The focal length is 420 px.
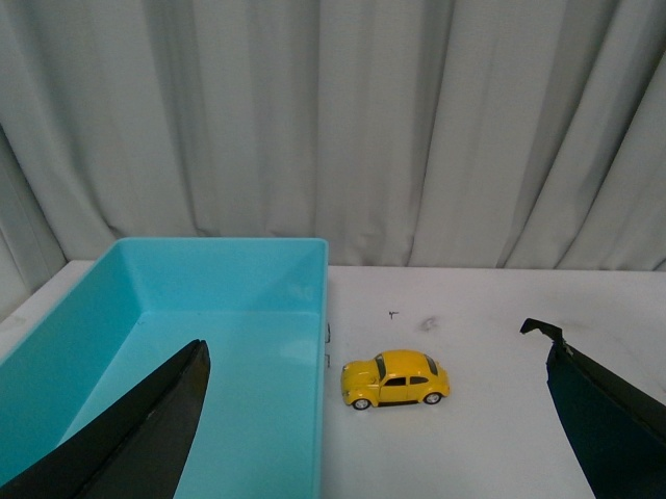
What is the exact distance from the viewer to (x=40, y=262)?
564 mm

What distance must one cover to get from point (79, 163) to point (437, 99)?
0.44m

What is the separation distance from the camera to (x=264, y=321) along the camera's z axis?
497 mm

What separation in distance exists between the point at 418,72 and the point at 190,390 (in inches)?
17.63

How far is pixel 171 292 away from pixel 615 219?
57.6 centimetres

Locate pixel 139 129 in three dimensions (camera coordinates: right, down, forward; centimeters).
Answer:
(-22.4, -14.7, 48.0)

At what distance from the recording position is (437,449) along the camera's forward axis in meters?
0.36

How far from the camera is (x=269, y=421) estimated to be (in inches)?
14.95

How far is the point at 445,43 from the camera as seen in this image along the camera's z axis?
43.8 cm

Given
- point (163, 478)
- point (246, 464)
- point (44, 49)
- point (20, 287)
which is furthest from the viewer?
point (20, 287)

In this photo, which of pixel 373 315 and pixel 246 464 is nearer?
pixel 246 464

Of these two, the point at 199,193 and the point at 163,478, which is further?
the point at 199,193

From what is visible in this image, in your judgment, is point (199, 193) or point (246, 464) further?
point (199, 193)

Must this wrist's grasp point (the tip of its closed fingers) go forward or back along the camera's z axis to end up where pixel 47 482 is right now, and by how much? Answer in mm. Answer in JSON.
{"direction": "back", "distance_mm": 42}

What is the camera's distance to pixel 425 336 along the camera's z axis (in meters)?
0.49

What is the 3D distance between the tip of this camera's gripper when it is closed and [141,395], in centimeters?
5.1

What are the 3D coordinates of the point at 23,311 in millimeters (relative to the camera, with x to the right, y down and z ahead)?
(-393, 71, 523)

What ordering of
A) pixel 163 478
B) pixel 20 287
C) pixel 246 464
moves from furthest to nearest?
1. pixel 20 287
2. pixel 246 464
3. pixel 163 478

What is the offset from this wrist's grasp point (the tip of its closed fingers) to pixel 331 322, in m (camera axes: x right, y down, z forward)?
(-0.010, 0.061, 0.405)

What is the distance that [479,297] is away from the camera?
1.805ft

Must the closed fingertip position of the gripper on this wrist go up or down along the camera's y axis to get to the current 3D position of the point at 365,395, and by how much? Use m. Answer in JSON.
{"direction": "down", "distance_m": 0.109}

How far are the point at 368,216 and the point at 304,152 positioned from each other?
0.12 meters

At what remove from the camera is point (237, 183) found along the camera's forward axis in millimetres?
524

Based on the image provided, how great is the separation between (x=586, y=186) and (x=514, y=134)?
0.13 meters

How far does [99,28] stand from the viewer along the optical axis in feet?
1.38

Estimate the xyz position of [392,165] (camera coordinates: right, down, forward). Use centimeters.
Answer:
(7.4, -11.0, 50.8)

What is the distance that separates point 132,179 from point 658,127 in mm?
627
